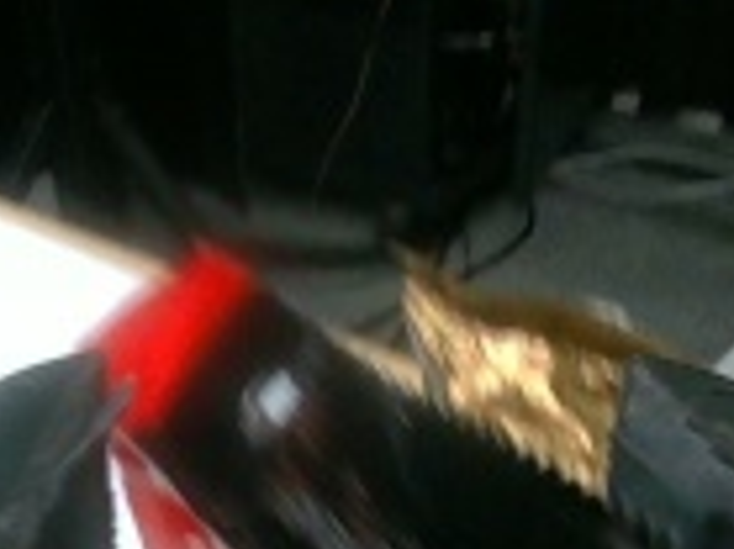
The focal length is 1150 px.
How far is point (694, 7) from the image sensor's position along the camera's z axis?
215.3 centimetres

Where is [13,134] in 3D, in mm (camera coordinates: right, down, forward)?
(-544, -214, 1743)

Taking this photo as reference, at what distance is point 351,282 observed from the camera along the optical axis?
1811 millimetres

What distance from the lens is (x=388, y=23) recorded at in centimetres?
162.0

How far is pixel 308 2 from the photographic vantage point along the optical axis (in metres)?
1.612

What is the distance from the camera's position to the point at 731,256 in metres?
1.887

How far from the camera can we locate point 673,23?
2192mm

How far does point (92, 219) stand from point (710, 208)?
3.381 ft

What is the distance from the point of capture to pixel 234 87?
1.686 metres

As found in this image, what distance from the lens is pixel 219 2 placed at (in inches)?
63.70

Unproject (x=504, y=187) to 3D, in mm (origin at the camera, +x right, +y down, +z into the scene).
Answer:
(224, -142, 1991)

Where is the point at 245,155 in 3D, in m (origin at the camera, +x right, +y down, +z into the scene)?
(-0.188, -0.178, 1.763)

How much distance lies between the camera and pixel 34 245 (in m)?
0.628

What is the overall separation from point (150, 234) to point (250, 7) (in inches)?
15.47
